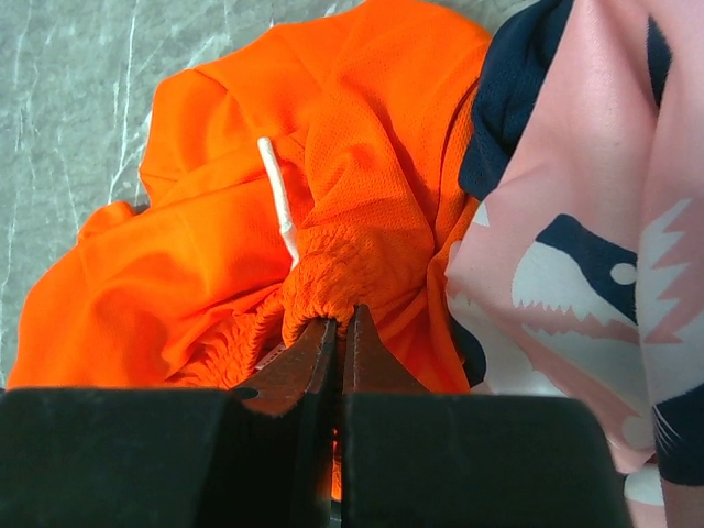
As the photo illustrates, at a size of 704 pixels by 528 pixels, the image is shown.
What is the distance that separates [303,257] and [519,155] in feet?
0.262

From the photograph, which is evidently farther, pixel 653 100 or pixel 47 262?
pixel 47 262

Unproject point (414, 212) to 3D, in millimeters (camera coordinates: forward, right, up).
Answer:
(176, 22, 20)

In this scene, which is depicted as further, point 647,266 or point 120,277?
point 120,277

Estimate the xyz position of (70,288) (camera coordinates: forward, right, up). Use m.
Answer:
(0.276, -0.187, -0.017)

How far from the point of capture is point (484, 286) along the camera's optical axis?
0.107 metres

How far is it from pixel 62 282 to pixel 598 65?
31.4 centimetres

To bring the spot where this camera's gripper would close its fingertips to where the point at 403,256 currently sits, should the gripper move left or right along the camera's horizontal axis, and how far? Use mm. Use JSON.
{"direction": "right", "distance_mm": 22}

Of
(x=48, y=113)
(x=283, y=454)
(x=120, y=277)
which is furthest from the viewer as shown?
(x=48, y=113)

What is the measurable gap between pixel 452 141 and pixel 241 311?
0.538ft

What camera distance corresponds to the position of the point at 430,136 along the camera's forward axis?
7.12 inches

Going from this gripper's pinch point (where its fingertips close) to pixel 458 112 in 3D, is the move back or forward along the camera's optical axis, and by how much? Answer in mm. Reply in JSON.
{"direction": "forward", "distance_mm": 27}

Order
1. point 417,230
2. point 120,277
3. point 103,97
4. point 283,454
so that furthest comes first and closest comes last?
1. point 103,97
2. point 120,277
3. point 417,230
4. point 283,454

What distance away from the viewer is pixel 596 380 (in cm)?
9.8

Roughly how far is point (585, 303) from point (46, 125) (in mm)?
445

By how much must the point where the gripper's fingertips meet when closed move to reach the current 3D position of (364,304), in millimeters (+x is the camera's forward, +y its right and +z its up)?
(-6, 7, 4)

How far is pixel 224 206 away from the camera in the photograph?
240 mm

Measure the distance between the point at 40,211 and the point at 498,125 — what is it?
16.81 inches

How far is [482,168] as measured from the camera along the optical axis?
14.7 centimetres

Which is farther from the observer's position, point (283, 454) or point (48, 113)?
point (48, 113)

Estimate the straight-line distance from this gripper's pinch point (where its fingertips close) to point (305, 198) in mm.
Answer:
98

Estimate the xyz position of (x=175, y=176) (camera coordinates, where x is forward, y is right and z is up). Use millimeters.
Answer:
(268, -115, 53)

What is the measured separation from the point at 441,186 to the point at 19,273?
44.8 cm

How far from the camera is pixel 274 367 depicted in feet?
0.293

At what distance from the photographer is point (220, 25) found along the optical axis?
281 millimetres

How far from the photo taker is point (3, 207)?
417 mm

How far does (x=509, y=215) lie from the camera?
4.13 inches
